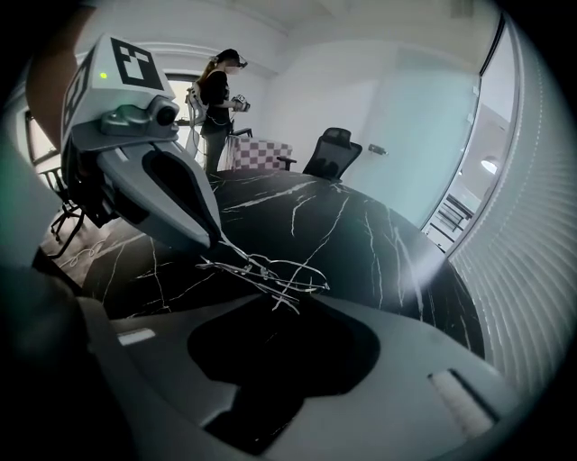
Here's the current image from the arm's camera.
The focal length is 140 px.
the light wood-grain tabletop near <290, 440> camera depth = No light wood-grain tabletop in this image
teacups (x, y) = Not found
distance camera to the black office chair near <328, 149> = 54.3 in
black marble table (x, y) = <361, 235>
